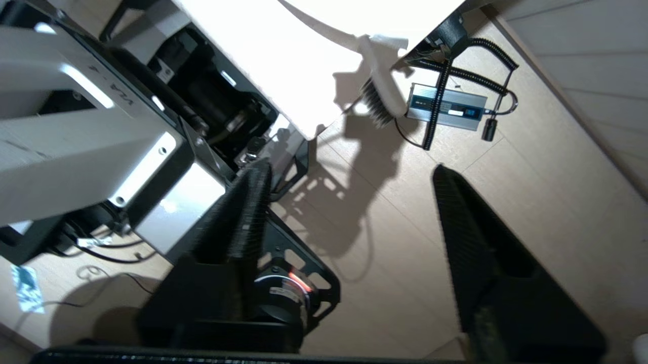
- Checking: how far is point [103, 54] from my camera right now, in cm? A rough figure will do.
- 42 cm
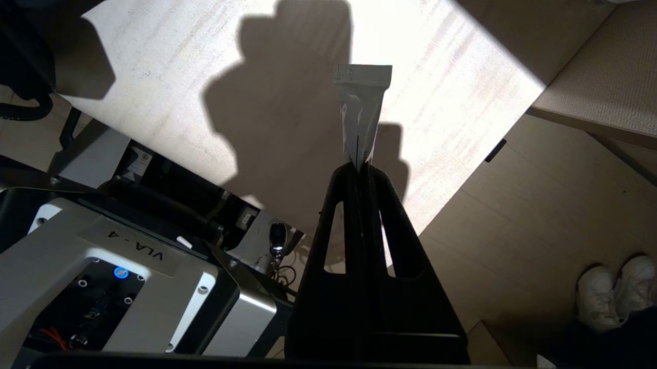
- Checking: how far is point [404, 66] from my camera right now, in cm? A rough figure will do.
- 23 cm
